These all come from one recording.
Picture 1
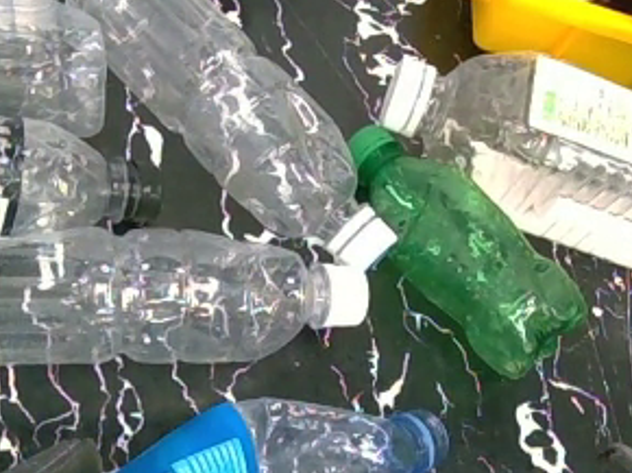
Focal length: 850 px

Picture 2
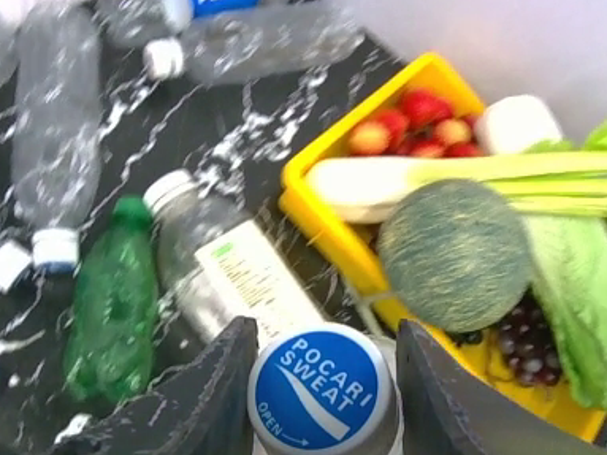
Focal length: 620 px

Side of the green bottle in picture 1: right.
